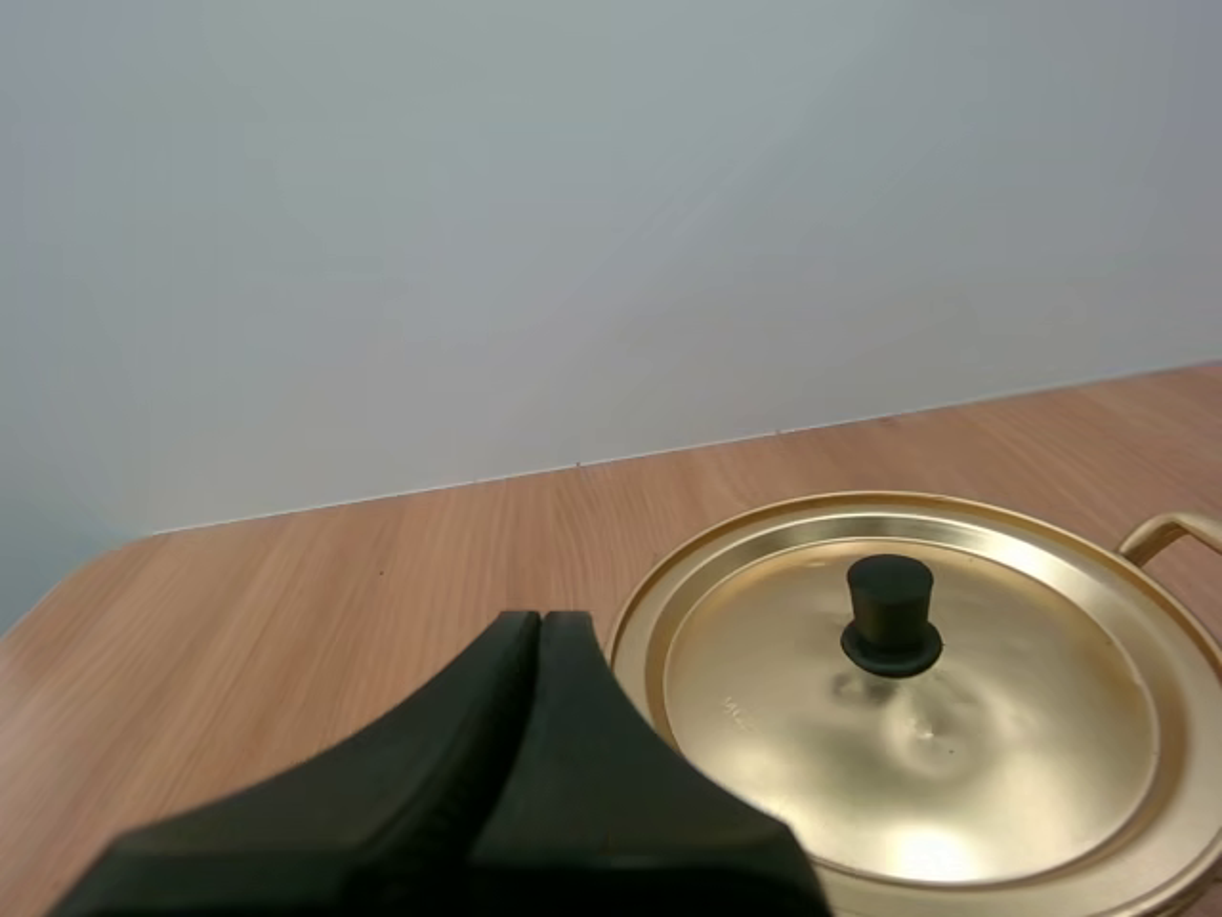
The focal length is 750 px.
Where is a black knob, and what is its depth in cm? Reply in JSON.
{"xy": [892, 616], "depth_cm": 20.1}
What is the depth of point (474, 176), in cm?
41.3
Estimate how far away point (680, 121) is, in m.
0.41
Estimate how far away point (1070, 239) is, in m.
0.46
